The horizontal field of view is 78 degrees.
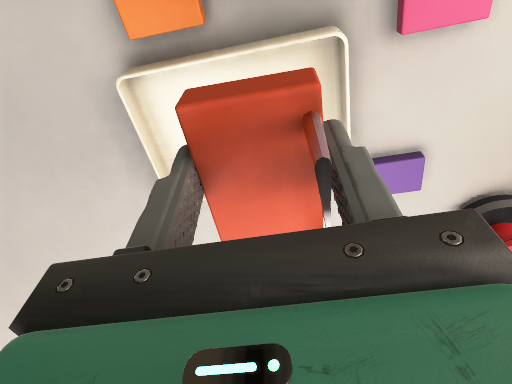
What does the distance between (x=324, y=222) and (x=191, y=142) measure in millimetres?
66

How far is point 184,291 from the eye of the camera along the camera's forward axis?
7.1cm

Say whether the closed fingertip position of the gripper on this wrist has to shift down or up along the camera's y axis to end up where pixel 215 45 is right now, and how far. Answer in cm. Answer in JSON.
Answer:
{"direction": "up", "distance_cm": 9.5}

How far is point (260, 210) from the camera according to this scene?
161 millimetres

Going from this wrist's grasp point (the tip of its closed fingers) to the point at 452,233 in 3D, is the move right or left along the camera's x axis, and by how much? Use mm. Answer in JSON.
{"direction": "right", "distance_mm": 40}

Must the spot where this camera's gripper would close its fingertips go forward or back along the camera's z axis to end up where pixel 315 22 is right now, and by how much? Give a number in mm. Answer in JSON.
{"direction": "forward", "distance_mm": 78}

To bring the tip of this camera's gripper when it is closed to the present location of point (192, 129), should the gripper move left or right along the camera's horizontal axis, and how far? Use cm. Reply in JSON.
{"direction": "left", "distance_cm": 2.9}

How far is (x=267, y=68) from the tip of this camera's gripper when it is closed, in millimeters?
125

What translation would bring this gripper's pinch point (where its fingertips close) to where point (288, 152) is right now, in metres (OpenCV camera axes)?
(0.012, 0.005, -0.023)

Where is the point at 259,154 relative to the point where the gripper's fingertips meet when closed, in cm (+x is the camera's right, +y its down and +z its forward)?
(-0.1, 0.5, -2.2)

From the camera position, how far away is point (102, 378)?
5.8 cm

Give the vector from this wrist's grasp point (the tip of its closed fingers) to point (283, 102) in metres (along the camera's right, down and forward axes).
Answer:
(0.008, -0.014, -0.037)

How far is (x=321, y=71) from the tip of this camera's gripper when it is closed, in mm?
133

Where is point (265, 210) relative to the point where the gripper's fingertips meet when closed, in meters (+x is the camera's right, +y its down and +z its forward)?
(0.002, 0.031, -0.002)

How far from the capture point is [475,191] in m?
0.331

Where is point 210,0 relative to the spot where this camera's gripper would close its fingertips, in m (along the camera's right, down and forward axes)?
(-0.036, -0.120, 0.071)

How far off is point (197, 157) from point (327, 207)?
0.210 feet

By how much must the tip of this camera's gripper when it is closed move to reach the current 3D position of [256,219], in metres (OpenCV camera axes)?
(-0.002, 0.036, 0.002)

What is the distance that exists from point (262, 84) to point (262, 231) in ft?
0.250

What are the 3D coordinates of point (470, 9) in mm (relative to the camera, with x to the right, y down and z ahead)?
(149, -127, 221)
